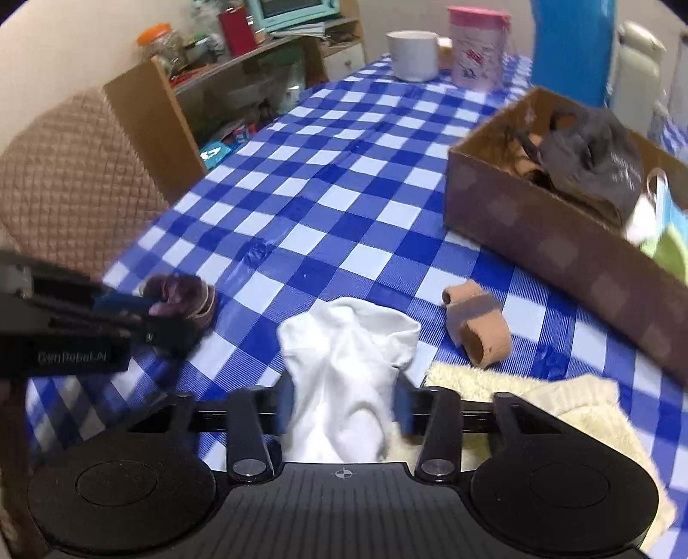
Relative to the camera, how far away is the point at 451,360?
0.557 ft

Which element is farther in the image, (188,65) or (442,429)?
(188,65)

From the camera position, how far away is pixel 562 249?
0.16 meters

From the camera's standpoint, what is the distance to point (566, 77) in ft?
0.91

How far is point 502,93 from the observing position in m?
0.38

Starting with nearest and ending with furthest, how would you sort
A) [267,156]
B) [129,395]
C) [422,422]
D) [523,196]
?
[422,422] → [523,196] → [129,395] → [267,156]

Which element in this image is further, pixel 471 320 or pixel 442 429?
pixel 471 320

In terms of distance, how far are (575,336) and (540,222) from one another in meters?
0.07

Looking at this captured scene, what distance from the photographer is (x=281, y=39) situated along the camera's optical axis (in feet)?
2.37

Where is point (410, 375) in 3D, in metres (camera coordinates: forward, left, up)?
(0.169, -0.037, -0.042)

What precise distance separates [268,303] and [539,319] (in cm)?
17.7

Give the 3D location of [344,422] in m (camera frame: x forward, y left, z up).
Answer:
(0.112, -0.001, -0.045)

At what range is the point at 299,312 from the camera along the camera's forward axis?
20.6cm

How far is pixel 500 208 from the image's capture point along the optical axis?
0.17 m

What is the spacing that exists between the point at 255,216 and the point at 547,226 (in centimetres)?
22.9

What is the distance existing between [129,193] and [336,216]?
0.78 meters

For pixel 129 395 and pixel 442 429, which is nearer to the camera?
pixel 442 429

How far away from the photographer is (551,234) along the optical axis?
0.515 feet

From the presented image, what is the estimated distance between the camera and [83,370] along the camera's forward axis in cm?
9.9

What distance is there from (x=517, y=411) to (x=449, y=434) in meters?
0.03

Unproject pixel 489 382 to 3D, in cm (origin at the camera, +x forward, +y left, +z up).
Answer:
(13.6, -6.9, -3.9)

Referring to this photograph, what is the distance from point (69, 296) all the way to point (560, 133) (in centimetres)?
34.2

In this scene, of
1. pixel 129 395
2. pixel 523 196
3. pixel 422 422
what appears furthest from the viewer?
pixel 129 395
